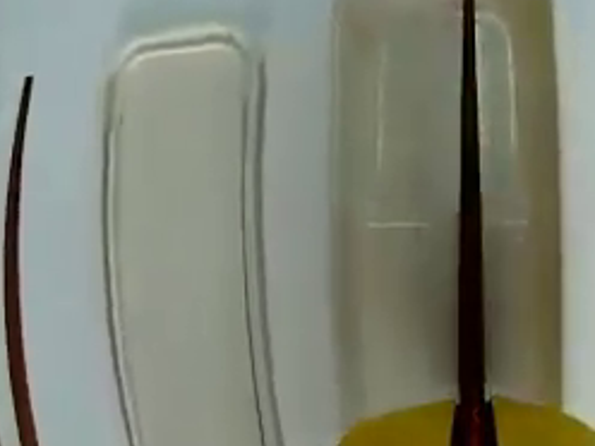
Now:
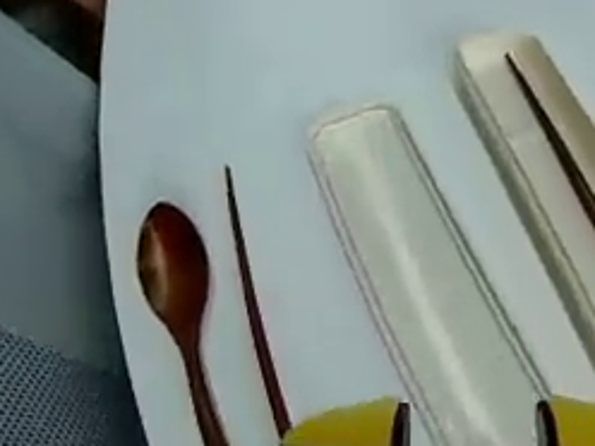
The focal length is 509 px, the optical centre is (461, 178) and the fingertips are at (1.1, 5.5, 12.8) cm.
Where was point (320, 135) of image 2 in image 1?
[135, 60]
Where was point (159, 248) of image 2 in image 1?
out of view
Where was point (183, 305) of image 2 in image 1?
out of view
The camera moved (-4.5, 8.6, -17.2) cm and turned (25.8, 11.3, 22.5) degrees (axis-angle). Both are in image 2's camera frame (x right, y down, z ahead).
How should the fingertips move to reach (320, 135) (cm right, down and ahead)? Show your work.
Same point in image 1: (135, 60)
Lens distortion: too large to triangulate
Depth by eye: about 27.9 cm
Right of the camera: about -8.0 cm
Down from the camera: about -2.4 cm
Offset = (right, down, depth) - fingertips = (-8.0, -2.4, 27.9) - (1.1, 5.5, 12.8) = (-9.1, -7.9, 15.1) cm
Between the fingers? no
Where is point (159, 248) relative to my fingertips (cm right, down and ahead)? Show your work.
Same point in image 1: out of view, so can't triangulate
Depth by eye: about 22.0 cm
Right of the camera: about -15.1 cm
Down from the camera: about 3.5 cm
Offset = (right, down, depth) - fingertips = (-15.1, 3.5, 22.0) - (1.1, 5.5, 12.8) = (-16.2, -2.0, 9.2) cm
Between the fingers? no
